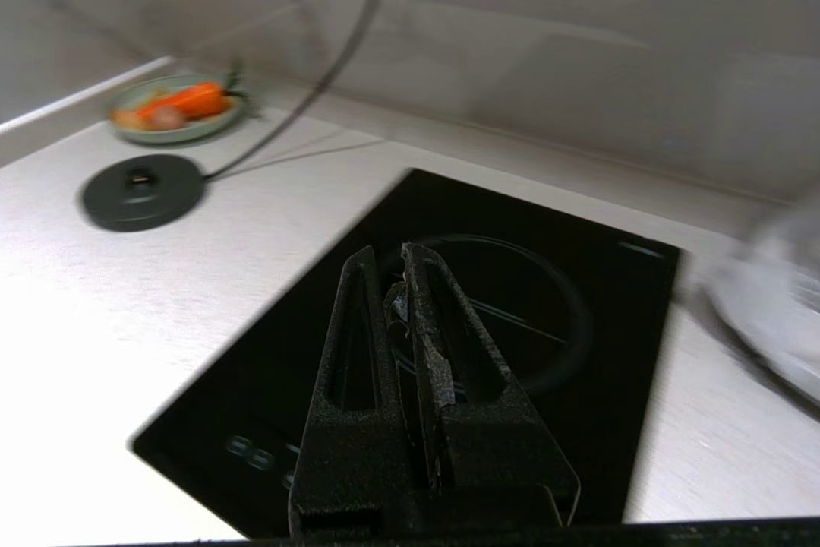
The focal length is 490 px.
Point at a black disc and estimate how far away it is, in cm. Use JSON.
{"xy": [145, 191], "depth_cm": 55.0}
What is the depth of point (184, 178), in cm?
57.1
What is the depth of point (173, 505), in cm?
31.9
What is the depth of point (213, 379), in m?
0.388
